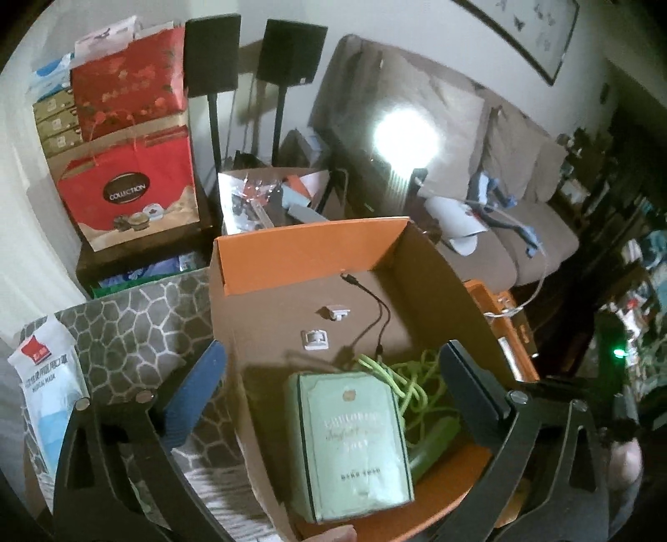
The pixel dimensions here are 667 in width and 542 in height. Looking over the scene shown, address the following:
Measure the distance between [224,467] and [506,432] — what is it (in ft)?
0.772

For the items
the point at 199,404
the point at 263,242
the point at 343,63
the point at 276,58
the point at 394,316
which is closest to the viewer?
the point at 199,404

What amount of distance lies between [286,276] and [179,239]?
42.1cm

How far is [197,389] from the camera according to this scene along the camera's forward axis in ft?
0.252

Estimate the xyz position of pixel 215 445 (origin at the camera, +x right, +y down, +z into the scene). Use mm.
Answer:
(-107, 164, 185)

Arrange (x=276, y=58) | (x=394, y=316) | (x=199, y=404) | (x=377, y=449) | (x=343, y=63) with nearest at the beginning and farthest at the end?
(x=199, y=404)
(x=377, y=449)
(x=394, y=316)
(x=276, y=58)
(x=343, y=63)

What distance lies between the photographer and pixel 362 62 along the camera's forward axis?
0.611 metres

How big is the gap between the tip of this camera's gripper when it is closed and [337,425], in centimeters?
8.2

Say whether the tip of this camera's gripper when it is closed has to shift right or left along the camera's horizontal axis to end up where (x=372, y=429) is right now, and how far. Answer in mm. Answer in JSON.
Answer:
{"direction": "right", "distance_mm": 33}

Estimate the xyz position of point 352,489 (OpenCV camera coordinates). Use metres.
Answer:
(0.017, 0.152, 0.131)

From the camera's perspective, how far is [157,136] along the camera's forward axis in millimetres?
398

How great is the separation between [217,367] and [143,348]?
20.4 cm

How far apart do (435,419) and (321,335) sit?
161 mm

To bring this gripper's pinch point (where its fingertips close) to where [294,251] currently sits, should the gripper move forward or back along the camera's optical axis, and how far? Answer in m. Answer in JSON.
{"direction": "forward", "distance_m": 0.140}

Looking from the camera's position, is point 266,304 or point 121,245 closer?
point 266,304

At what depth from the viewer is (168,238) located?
0.547m

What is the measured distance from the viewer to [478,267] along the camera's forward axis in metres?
0.661

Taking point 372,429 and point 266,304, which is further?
point 266,304

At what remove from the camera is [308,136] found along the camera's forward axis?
0.849 meters

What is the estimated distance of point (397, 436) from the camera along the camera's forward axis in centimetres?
16.3

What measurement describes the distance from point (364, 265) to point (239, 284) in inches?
6.41

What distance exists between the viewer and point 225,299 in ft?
0.914

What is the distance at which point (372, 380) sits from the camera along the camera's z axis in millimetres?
189

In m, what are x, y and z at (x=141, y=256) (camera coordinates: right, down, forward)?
(-0.469, -0.040, 0.523)

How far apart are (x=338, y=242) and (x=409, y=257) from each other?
0.335 feet

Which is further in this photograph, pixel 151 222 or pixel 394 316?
pixel 151 222

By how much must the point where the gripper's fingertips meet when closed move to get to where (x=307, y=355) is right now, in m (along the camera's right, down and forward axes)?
(-0.022, 0.055, 0.138)
